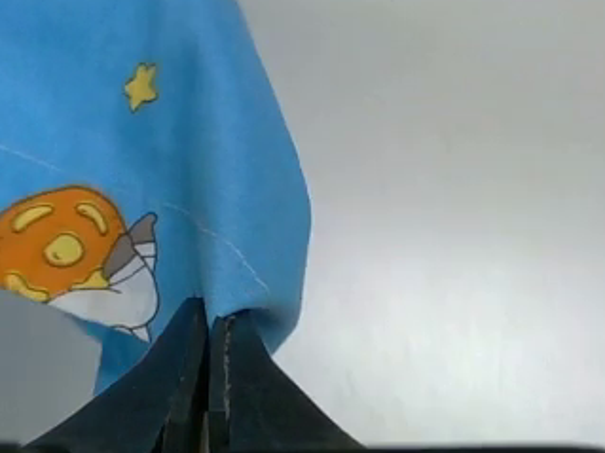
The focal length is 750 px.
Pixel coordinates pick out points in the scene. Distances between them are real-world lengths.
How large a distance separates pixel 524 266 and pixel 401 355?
0.076 meters

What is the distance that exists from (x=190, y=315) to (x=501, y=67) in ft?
1.057

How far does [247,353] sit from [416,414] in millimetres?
256

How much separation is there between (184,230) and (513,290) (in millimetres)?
249

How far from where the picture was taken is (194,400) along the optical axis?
0.095m

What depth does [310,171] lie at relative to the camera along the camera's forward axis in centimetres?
38.4

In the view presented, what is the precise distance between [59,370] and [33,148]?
211 mm

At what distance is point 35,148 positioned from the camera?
16.2 centimetres

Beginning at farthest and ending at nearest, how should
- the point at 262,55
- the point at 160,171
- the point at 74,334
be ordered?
the point at 262,55 > the point at 74,334 > the point at 160,171

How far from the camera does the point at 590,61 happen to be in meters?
0.415

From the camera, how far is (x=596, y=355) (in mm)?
364

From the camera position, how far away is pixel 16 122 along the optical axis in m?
0.163

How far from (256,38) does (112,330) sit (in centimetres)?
27.3

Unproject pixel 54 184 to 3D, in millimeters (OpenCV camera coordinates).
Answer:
(-55, -9, 161)

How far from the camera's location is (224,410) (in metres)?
0.090

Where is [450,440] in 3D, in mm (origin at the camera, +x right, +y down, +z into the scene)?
(67, 98, 348)

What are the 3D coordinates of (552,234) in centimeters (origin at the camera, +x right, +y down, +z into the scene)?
(12.3, 0.4, 38.2)

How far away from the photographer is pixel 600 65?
0.414 m

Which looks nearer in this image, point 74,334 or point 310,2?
point 74,334

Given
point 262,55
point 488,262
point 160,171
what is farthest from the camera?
point 262,55

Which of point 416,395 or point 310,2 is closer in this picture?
point 416,395

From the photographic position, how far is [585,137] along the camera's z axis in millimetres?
400

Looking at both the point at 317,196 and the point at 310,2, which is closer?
the point at 317,196
